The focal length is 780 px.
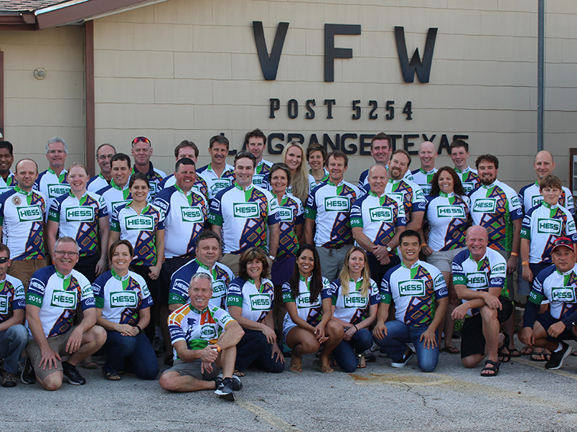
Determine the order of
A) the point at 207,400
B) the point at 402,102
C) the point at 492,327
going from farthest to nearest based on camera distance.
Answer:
the point at 402,102 > the point at 492,327 > the point at 207,400

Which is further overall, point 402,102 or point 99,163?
point 402,102

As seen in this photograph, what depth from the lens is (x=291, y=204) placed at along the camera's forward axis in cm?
732

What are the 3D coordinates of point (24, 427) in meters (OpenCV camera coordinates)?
(-1.64, 1.31, 4.77)

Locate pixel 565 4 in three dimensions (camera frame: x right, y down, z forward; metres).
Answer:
(3.47, -2.65, 9.88)

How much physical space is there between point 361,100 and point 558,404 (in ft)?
15.6

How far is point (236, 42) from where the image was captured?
8890mm

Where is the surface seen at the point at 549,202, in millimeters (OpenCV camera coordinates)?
(2423, -127, 7320)

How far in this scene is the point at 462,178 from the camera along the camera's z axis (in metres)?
8.13

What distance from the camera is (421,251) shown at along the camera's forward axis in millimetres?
7623

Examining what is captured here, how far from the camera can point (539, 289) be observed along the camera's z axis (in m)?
6.88

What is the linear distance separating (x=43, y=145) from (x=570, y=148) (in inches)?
250

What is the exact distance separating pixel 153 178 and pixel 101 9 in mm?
1931

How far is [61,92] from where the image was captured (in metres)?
8.42

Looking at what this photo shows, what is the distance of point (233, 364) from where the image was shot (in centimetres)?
575

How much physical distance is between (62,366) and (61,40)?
400 centimetres

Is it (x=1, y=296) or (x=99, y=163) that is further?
(x=99, y=163)

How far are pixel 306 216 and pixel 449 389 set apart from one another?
7.43 ft

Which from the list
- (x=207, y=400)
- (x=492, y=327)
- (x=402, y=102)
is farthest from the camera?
(x=402, y=102)

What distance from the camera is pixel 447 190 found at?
24.5 ft

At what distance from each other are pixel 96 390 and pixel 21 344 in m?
0.70

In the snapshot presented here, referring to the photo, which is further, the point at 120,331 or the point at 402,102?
the point at 402,102

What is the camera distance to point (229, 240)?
705 cm
